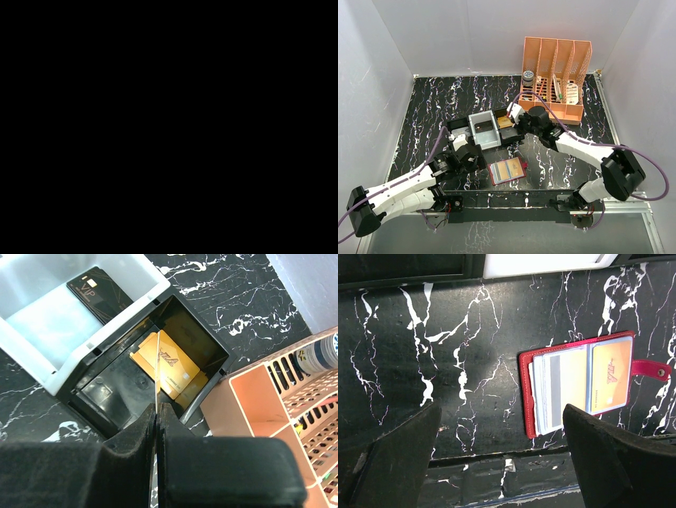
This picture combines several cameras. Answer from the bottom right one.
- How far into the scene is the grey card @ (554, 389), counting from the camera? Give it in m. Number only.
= 0.231
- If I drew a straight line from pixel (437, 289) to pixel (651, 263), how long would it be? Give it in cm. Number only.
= 24.8
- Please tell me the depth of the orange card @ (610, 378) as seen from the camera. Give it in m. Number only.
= 0.257
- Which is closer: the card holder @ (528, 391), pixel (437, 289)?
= pixel (437, 289)
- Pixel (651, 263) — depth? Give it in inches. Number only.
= 9.5
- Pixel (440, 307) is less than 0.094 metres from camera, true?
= no
